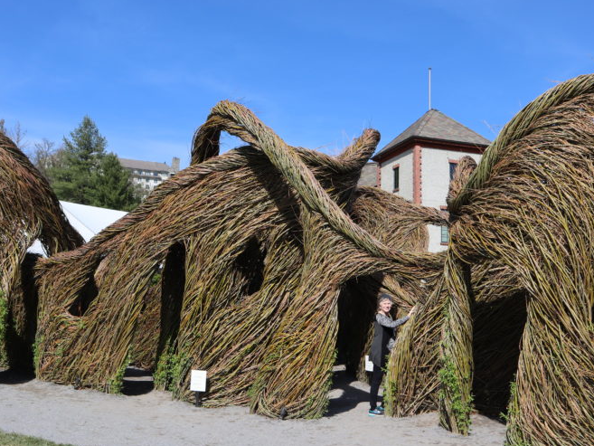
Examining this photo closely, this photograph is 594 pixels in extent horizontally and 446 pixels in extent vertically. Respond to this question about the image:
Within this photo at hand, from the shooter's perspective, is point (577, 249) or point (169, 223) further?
point (169, 223)

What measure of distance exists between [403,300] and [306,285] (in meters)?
2.18

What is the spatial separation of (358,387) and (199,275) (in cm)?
342

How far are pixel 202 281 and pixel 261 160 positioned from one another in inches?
69.9

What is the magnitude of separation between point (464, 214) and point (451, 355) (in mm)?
1513

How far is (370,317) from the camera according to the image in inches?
401

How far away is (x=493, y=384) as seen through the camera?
7.87 m

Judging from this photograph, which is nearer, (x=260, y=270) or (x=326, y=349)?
(x=326, y=349)

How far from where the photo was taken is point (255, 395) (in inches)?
309

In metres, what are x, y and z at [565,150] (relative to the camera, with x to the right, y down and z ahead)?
(2.50, -0.67, 5.89)

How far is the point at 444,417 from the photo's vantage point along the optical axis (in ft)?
23.1

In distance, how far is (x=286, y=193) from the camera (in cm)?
837

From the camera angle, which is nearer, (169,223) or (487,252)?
(487,252)

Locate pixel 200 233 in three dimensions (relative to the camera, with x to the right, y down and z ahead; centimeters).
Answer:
(-128, 15, 836)

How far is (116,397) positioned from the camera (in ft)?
28.4

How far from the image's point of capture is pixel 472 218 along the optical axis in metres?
6.57

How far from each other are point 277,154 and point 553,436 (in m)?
4.42

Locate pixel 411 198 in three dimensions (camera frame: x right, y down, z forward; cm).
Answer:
(485, -102, 2670)

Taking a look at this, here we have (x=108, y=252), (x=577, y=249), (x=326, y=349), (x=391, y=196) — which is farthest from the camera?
(x=391, y=196)

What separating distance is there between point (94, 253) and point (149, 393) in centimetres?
219

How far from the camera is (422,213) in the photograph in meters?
11.6

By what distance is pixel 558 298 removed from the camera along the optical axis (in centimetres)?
568

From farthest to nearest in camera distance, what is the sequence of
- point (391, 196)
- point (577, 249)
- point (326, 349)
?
point (391, 196)
point (326, 349)
point (577, 249)
